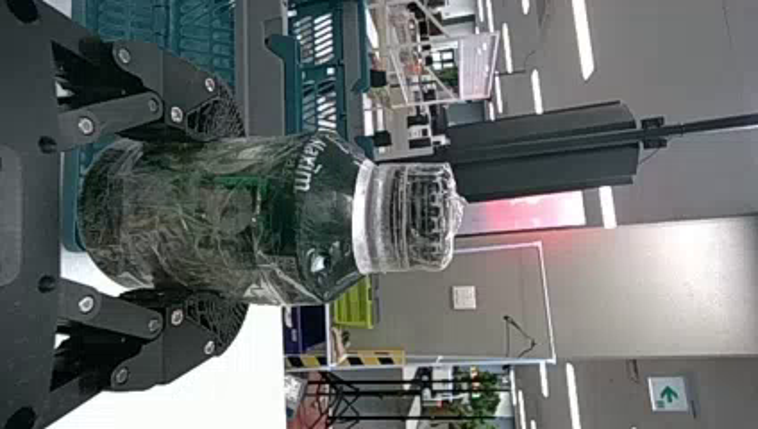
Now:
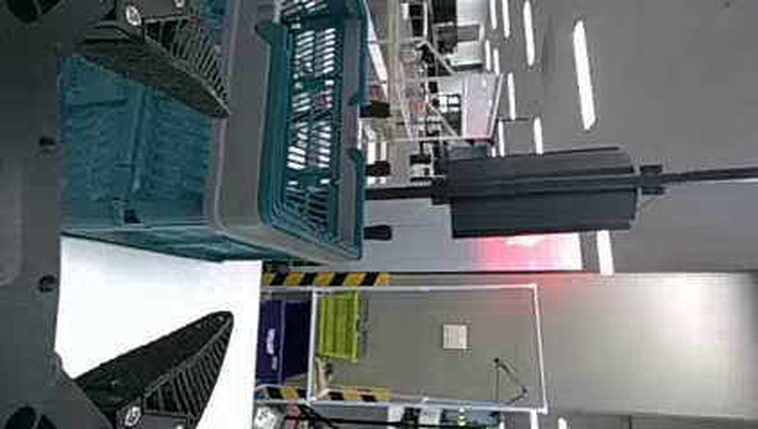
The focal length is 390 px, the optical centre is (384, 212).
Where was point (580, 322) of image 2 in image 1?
[585, 276]
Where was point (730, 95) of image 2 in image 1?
[735, 35]
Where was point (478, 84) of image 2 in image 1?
[474, 48]
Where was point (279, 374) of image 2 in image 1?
[300, 345]
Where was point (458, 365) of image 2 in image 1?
[469, 324]
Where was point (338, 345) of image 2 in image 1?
[353, 314]
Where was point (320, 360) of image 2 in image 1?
[337, 329]
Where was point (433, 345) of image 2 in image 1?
[443, 307]
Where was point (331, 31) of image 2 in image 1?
[328, 16]
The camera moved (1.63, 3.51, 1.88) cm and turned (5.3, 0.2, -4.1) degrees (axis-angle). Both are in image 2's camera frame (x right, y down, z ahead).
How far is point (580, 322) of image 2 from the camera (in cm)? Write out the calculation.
In image 1: (585, 276)
Lens distortion: small
Corrected for the turn = (585, 276) rotated by (-5.3, -0.2, 4.1) degrees = (581, 328)
Parallax in y = 328 - 322 = 6 px, too small to triangulate
Estimated depth ~ 204.8 cm
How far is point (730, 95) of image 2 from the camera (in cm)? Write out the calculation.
In image 1: (735, 35)
Lens distortion: small
Corrected for the turn = (735, 35) rotated by (-5.3, -0.2, 4.1) degrees = (731, 101)
Parallax in y = 101 - 95 = 6 px, too small to triangulate
Estimated depth ~ 220.0 cm
